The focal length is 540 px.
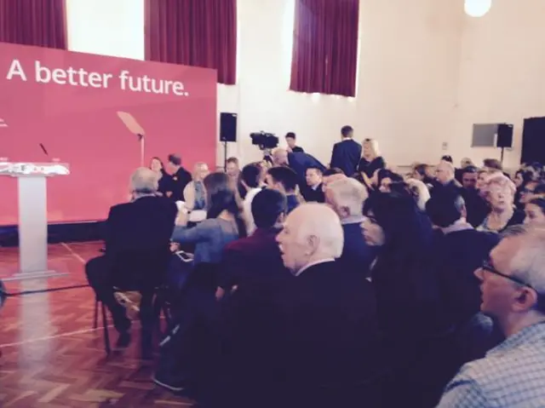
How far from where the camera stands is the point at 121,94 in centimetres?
781

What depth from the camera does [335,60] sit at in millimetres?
11289

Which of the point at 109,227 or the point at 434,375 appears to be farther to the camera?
the point at 109,227

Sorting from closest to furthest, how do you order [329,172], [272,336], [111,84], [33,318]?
[272,336], [33,318], [329,172], [111,84]

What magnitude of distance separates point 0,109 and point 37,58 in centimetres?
84

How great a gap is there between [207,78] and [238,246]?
21.3 ft

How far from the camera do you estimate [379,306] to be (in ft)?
7.75

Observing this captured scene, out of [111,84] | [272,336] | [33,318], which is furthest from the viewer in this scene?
[111,84]

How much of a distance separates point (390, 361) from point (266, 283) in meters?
0.78

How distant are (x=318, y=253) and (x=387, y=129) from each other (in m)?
10.9

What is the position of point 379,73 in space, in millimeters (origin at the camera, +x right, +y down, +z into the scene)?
(2397, -2922, 12062)

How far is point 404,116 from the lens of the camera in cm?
1257

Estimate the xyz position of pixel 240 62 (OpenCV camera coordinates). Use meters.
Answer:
(-0.61, -2.69, 10.24)

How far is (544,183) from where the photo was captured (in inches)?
184

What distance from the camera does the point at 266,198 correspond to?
106 inches

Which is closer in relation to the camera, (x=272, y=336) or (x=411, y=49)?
(x=272, y=336)

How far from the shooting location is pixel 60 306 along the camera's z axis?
4.61 m

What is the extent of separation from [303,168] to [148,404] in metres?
4.57

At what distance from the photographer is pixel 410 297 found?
91.0 inches

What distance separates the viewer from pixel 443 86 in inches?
511

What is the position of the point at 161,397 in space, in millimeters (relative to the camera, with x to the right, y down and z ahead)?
(-615, 1069, 2975)

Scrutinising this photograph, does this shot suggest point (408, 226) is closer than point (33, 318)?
Yes

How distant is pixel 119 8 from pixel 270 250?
7.74 meters
